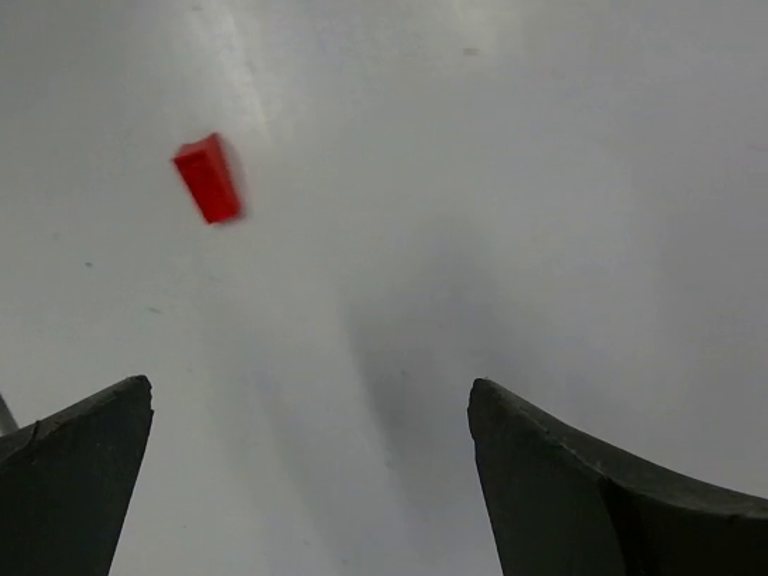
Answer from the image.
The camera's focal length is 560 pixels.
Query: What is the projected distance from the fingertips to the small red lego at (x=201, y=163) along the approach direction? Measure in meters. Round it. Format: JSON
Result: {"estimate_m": 0.11}
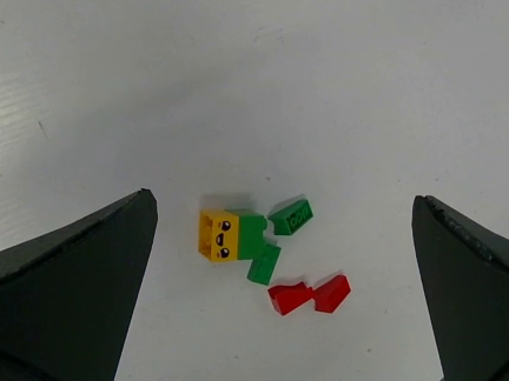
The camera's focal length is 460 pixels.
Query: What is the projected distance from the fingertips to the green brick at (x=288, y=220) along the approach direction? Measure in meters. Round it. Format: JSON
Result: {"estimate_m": 0.11}
